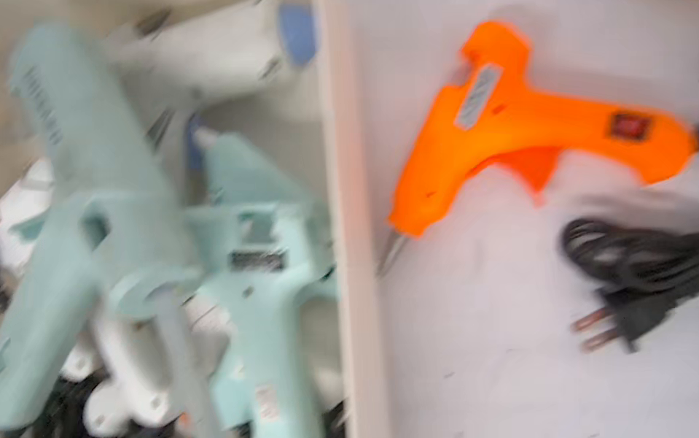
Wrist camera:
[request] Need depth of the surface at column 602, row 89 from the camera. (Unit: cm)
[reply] The camera is 23.4 cm from the surface at column 602, row 89.
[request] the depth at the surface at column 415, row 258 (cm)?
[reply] Estimated at 25.9 cm.
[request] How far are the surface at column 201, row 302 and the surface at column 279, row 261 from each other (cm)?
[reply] 4.8 cm
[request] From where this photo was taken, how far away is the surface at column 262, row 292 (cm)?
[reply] It's roughly 22.2 cm from the lens.
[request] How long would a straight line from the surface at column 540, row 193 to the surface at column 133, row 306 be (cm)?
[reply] ~19.3 cm
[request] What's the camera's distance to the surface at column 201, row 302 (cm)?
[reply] I'd estimate 23.6 cm.
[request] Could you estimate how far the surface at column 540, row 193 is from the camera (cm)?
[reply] 24.1 cm or so.
